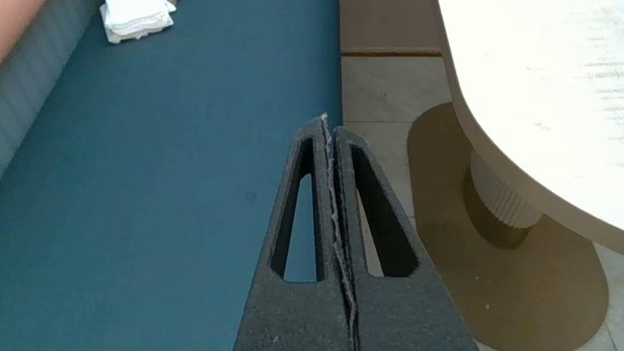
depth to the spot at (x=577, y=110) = 37 cm
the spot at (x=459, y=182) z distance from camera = 134 cm
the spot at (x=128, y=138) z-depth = 81 cm
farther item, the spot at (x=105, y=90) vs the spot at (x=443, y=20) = the spot at (x=105, y=90)
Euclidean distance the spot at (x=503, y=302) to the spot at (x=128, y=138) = 88 cm
